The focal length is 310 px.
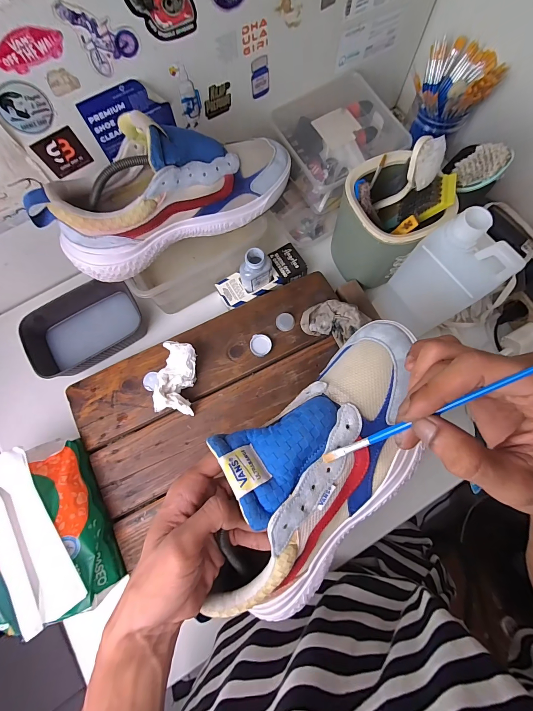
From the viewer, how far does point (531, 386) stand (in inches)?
6.07

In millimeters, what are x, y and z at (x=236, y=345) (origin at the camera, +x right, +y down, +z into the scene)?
(-43, -15, 444)

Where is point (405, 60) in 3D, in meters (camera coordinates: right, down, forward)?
(0.243, -0.514, 0.533)

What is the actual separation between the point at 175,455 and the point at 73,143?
1.318 feet

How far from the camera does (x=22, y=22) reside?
0.859 feet

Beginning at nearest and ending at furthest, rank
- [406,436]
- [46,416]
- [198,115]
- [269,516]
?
[406,436], [269,516], [198,115], [46,416]

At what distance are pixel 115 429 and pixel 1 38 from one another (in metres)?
0.41

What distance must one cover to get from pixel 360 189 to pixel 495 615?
1.17 m

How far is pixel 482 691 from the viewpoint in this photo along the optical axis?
0.21 metres

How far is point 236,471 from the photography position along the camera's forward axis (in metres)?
0.22

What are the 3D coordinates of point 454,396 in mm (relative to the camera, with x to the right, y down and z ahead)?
(102, 22, 167)

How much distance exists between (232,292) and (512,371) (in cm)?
38.3

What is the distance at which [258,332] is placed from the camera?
0.45 meters

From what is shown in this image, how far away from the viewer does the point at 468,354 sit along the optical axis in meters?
0.16

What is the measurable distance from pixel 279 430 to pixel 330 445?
0.133 feet

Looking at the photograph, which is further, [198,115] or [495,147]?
[198,115]

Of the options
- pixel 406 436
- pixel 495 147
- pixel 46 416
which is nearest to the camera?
pixel 406 436

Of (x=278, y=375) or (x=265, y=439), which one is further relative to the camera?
(x=278, y=375)

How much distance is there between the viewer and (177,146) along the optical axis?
30.7 cm

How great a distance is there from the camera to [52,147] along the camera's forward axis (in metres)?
0.35

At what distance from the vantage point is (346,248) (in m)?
0.47

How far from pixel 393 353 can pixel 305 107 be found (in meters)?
0.44

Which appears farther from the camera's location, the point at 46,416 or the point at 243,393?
the point at 46,416
